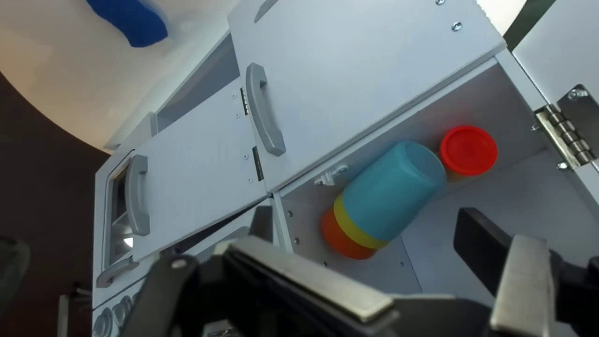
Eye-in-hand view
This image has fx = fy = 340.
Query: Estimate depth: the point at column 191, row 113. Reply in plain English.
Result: The distance from the camera to the point at column 191, row 113 is 506 mm.
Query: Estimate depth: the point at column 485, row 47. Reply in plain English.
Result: The distance from the camera to the point at column 485, row 47 is 255 mm.
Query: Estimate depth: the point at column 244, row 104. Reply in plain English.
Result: The distance from the camera to the point at column 244, row 104 is 447 mm.
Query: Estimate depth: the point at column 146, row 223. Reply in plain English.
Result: The distance from the camera to the point at column 146, row 223 is 477 mm.
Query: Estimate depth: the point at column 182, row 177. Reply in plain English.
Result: The distance from the camera to the point at column 182, row 177 is 473 mm.
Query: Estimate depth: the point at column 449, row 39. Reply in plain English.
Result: The distance from the camera to the point at column 449, row 39 is 275 mm.
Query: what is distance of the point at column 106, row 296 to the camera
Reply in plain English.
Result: From where the picture was taken, the point at column 106, row 296 is about 614 mm away.
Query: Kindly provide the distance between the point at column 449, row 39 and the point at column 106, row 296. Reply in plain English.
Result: The direct distance between the point at column 449, row 39 and the point at column 106, row 296 works out to 664 mm.
